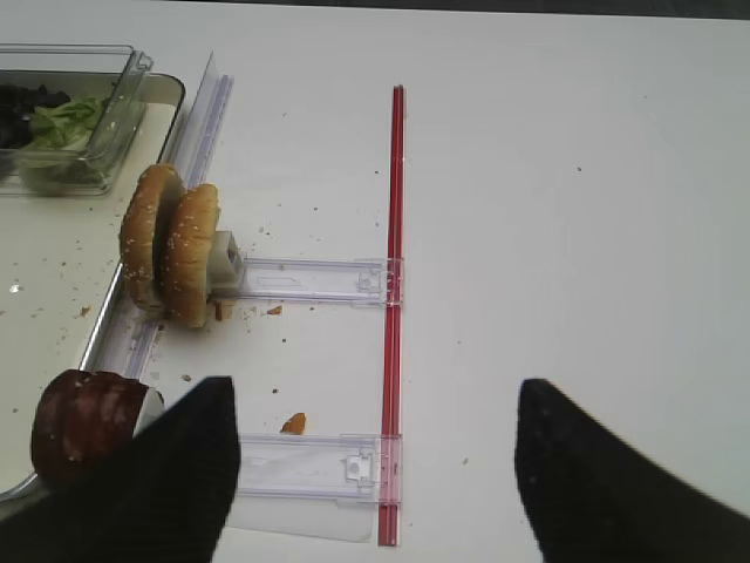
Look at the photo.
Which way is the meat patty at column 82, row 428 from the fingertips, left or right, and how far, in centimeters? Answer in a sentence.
The left/right displacement of the meat patty at column 82, row 428 relative to the tool tip is 14.3 centimeters left.
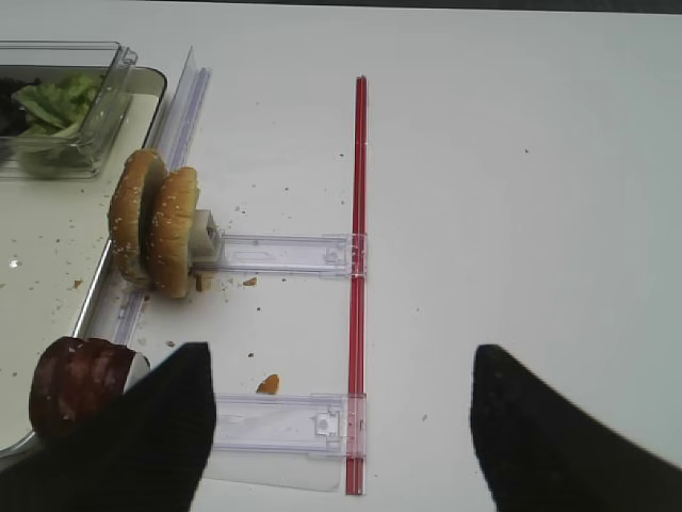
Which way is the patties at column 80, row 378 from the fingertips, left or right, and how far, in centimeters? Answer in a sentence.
The left/right displacement of the patties at column 80, row 378 relative to the tool tip is 14.2 centimeters left.
